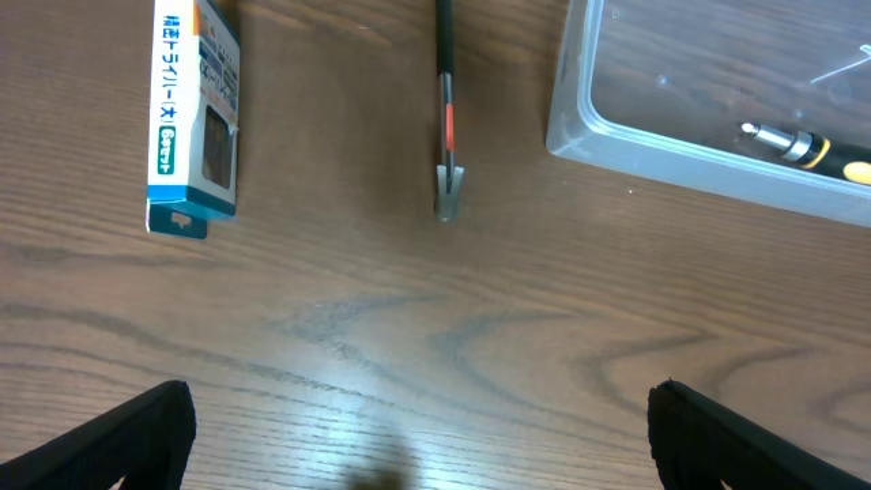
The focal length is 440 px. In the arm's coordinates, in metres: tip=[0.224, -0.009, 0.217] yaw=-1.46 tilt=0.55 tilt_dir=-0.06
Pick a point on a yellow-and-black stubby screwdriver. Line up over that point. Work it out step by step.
Yellow-and-black stubby screwdriver: pixel (839, 161)
Spot straight below the gripper: (405, 318)
Offset right in the image ≈ 0.335 m
Offset up in the image ≈ 0.124 m
Image right, in the arm's axes = (cos(yaw), sin(yaw)) = (cos(-1.46), sin(-1.46)) = (0.111, -0.994)
Image up, in the arm's axes = (-sin(yaw), cos(yaw)) = (0.994, 0.111)
Move = offset right × image right + offset up × image up = 0.335 × (0.111, -0.994) + 0.124 × (0.994, 0.111) = (0.160, -0.319) m
Target = tip + move = (0.224, -0.009) + (0.160, -0.319) = (0.384, -0.328) m
Length of the move = √(0.160² + (-0.319)²) = 0.357 m
Lined up already (within 0.02 m)? 0.357 ≥ 0.02, so no
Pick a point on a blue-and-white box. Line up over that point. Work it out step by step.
Blue-and-white box: pixel (195, 49)
Spot straight below the gripper: (405, 318)
Offset right in the image ≈ -0.124 m
Offset up in the image ≈ 0.156 m
Image right, in the arm's axes = (cos(yaw), sin(yaw)) = (cos(-1.46), sin(-1.46)) = (0.111, -0.994)
Image up, in the arm's axes = (-sin(yaw), cos(yaw)) = (0.994, 0.111)
Move = offset right × image right + offset up × image up = -0.124 × (0.111, -0.994) + 0.156 × (0.994, 0.111) = (0.141, 0.141) m
Target = tip + move = (0.224, -0.009) + (0.141, 0.141) = (0.365, 0.132) m
Length of the move = √(0.141² + 0.141²) = 0.199 m
Lined up already (within 0.02 m)? 0.199 ≥ 0.02, so no
